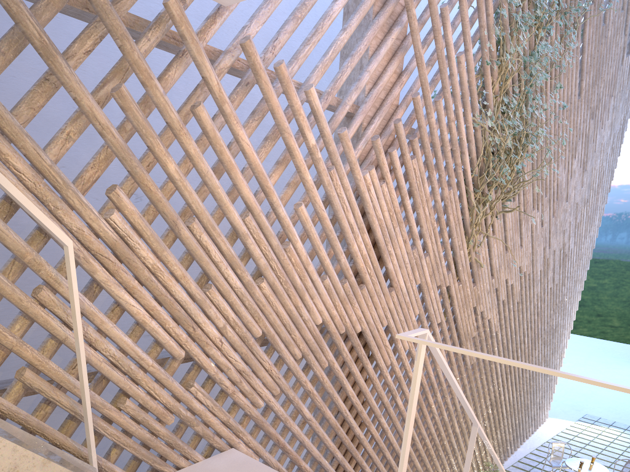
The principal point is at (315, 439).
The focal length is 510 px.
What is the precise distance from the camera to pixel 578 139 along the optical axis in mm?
3837

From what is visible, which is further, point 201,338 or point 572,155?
point 572,155

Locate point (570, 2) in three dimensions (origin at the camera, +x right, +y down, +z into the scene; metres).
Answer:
(1.49, -2.54, 2.94)

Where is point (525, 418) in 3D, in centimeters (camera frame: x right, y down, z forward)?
(223, -22, 535)

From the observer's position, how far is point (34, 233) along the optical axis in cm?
106

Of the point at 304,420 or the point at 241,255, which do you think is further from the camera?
the point at 304,420

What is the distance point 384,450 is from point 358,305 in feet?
2.88

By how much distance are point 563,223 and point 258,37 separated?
9.02 ft

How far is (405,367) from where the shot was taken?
102 inches

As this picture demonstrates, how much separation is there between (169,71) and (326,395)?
127 cm

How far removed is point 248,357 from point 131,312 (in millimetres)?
444

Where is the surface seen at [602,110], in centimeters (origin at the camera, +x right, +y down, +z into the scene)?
(236, -271, 417)

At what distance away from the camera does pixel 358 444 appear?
8.43 ft

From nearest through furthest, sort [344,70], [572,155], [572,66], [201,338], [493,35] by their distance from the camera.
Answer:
[201,338] → [344,70] → [493,35] → [572,66] → [572,155]

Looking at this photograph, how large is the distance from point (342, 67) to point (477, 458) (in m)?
3.16

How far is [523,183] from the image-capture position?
2923 millimetres

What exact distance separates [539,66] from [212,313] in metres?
2.37

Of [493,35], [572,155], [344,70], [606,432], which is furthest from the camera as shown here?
[606,432]

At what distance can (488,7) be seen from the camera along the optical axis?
7.19 ft

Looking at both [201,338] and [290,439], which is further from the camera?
[290,439]

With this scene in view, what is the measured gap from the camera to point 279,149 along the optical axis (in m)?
3.36

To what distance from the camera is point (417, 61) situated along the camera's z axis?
1.90 meters

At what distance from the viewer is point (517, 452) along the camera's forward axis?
5.38 m
